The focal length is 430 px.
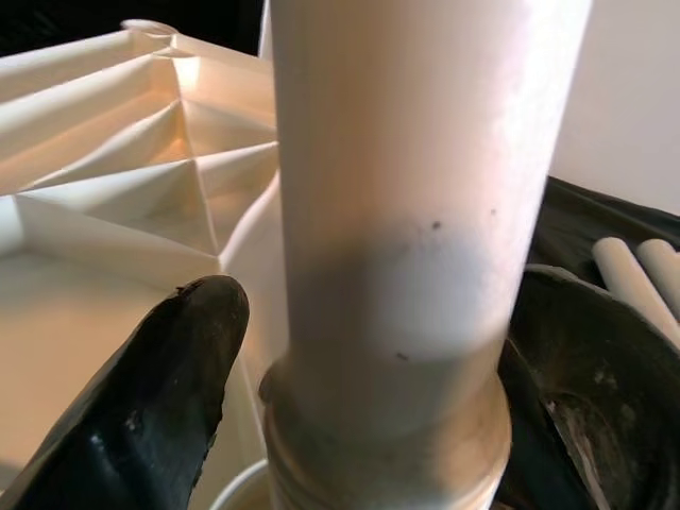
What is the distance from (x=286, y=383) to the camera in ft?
0.229

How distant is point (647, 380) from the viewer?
0.060 meters

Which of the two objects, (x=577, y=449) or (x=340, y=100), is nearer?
(x=340, y=100)

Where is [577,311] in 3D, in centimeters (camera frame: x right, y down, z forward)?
(3.9, 1.0, 7.0)

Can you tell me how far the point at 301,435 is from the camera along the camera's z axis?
0.067 metres

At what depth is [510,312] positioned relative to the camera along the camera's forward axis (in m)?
0.062

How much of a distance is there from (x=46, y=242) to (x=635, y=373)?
0.281m

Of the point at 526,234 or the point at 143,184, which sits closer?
the point at 526,234

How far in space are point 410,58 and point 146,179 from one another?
27.9 cm

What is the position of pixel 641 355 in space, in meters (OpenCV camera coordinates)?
(0.043, 0.016, 0.062)

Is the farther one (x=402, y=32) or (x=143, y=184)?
(x=143, y=184)

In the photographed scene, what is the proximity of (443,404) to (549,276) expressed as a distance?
0.108 feet

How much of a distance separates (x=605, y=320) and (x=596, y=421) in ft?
0.050

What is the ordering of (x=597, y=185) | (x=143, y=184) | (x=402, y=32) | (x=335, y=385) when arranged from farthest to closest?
(x=597, y=185) → (x=143, y=184) → (x=335, y=385) → (x=402, y=32)

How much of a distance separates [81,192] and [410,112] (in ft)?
0.868

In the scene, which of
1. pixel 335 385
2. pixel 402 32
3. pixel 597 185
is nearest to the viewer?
pixel 402 32

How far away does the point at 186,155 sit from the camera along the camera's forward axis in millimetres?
364

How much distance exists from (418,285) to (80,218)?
235mm

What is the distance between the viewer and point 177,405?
0.064 metres

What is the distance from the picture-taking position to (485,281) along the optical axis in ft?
0.176

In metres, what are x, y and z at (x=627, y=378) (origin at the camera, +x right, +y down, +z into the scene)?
(0.041, 0.019, 0.062)

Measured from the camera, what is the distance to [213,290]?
0.087 metres

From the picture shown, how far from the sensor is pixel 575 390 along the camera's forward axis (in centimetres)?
6.7
